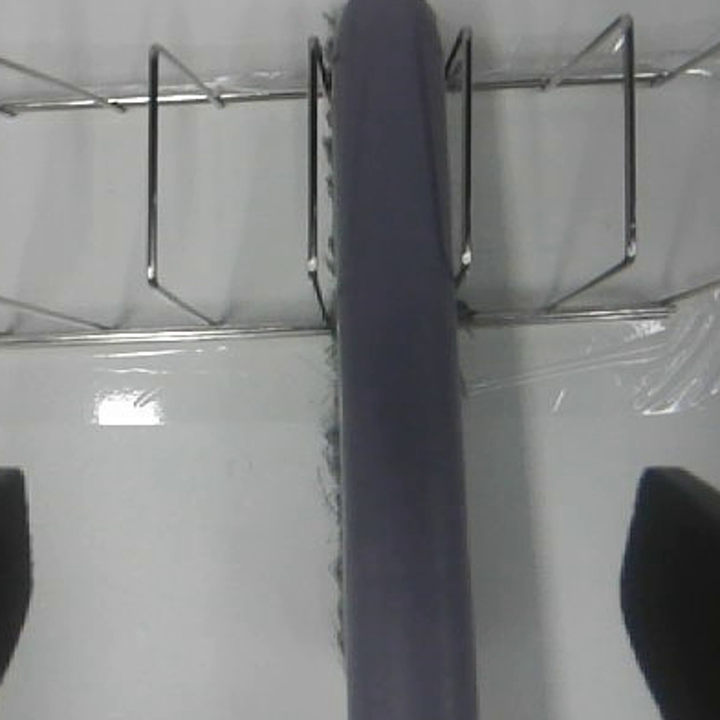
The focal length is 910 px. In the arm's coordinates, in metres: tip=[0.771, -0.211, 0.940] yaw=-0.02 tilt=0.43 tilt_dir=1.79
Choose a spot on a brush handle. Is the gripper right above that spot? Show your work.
Brush handle: pixel (405, 442)
Going straight down, the gripper lands at: (363, 446)
Error right in the picture ≈ 0.010 m
Error up in the picture ≈ 0.001 m
Picture right, in the arm's axes = (cos(yaw), sin(yaw)) = (cos(-0.02), sin(-0.02)) = (1.000, -0.020)
Picture up, in the arm's axes = (-sin(yaw), cos(yaw)) = (0.020, 1.000)
Move = error right × picture right + error up × picture up = 0.010 × (1.000, -0.020) + 0.001 × (0.020, 1.000) = (0.010, 0.001) m
Goal = tip + move = (0.771, -0.211) + (0.010, 0.001) = (0.781, -0.210) m
Length of the move = √(0.010² + 0.001²) = 0.010 m
Lined up (within 0.02 m)? 0.010 < 0.02, so yes
